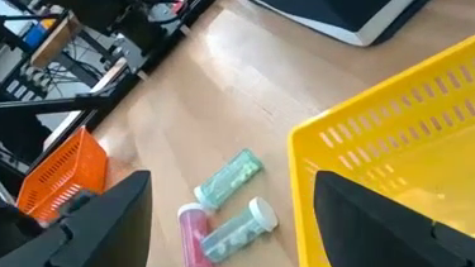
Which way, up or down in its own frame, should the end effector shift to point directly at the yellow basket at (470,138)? You'd move down.
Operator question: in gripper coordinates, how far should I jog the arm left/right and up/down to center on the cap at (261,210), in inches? Move 1.4in right and 4.7in down.
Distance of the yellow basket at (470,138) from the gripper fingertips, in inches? The gap is 8.4in.
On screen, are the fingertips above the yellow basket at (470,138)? No.
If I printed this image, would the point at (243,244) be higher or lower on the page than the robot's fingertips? The point at (243,244) is lower in the image.
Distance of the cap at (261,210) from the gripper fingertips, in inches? The gap is 8.4in.
